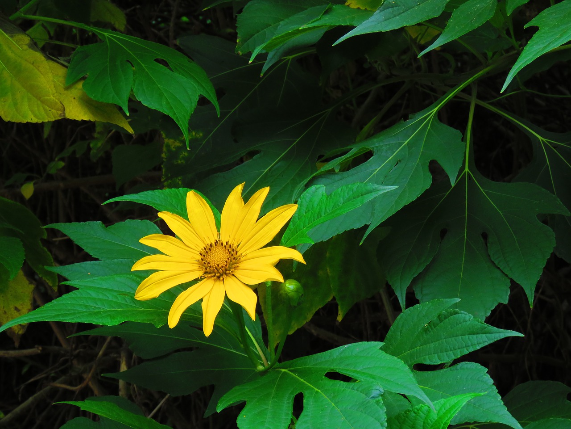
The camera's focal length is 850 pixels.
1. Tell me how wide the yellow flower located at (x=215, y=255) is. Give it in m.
I'd say 0.116 m.
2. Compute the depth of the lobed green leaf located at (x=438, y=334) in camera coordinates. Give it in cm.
It's roughly 53.9 cm from the lens.
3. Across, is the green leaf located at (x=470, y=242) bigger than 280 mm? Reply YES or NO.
NO.
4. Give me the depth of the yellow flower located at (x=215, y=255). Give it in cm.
Its depth is about 54.0 cm.
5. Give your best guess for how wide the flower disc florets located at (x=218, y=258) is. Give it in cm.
2.7 cm, roughly.
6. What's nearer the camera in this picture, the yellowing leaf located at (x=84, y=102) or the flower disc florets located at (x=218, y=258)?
The nearer one is the flower disc florets.
